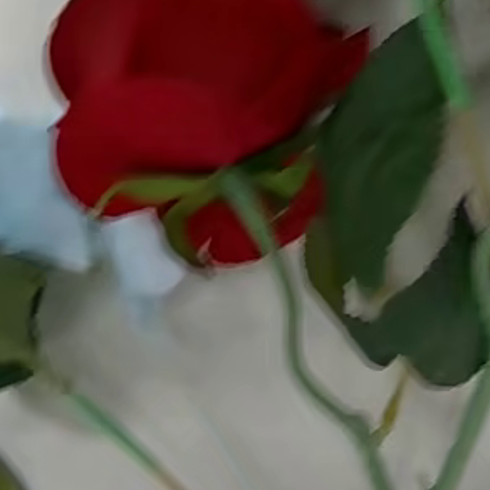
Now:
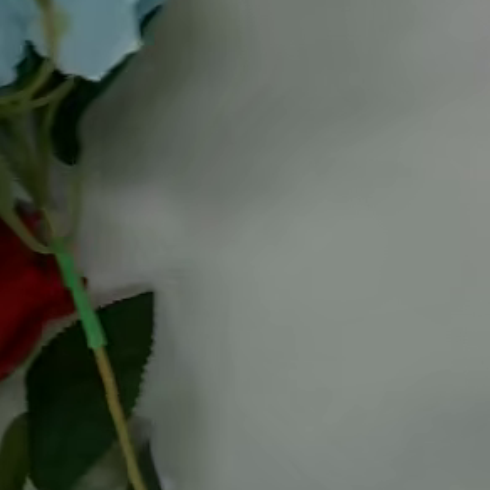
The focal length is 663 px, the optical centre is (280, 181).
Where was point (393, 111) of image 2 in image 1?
out of view
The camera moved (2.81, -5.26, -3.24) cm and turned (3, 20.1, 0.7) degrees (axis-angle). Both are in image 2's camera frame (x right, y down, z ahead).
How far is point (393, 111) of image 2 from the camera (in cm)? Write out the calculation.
Same point in image 1: out of view, so can't triangulate
Depth by eye ≈ 19.3 cm
